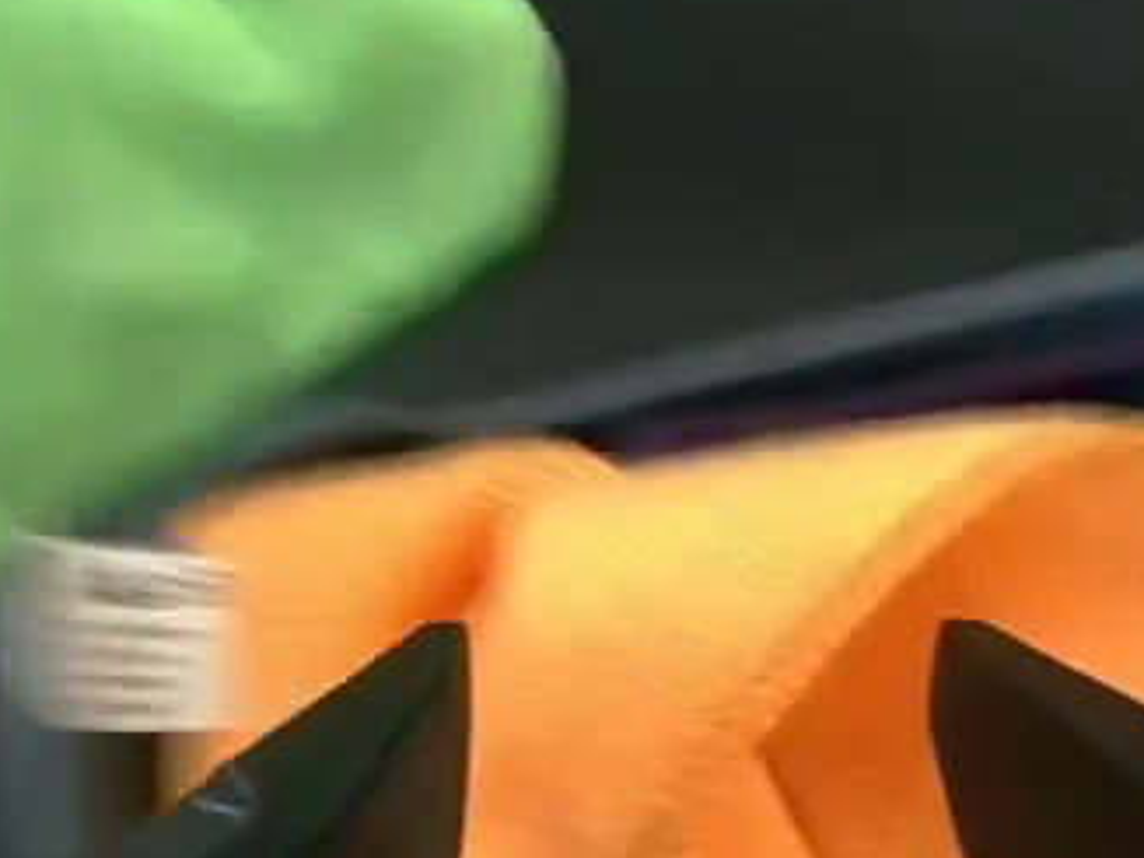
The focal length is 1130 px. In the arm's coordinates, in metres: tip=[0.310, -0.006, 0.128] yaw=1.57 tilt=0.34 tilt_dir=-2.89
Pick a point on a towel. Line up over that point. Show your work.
Towel: pixel (54, 138)
Going straight down, the gripper lands at: (735, 668)
Error right in the picture ≈ -0.134 m
Error up in the picture ≈ 0.087 m
Picture right, in the arm's axes = (cos(yaw), sin(yaw)) = (cos(1.57), sin(1.57)) = (0.001, 1.000)
Picture up, in the arm's axes = (-sin(yaw), cos(yaw)) = (-1.000, 0.001)
Move = error right * picture right + error up * picture up = -0.134 * (0.001, 1.000) + 0.087 * (-1.000, 0.001) = (-0.087, -0.134) m
Target = tip + move = (0.310, -0.006) + (-0.087, -0.134) = (0.223, -0.140) m
Distance to move = sqrt((-0.087)^2 + (-0.134)^2) = 0.160 m
Lined up already (within 0.02 m)? 0.160 >= 0.02, so no
